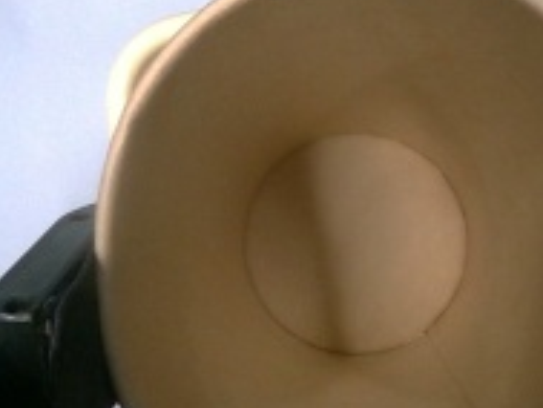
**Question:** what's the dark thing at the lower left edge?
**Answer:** Probably part of the gripper

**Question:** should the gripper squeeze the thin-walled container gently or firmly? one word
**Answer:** Gently

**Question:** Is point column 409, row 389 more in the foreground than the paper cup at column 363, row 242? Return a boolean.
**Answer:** True

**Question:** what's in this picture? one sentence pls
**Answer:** A close-up looking down into an empty tan paper cup, with a black gripper-like part at the lower left and a pale bluish background.

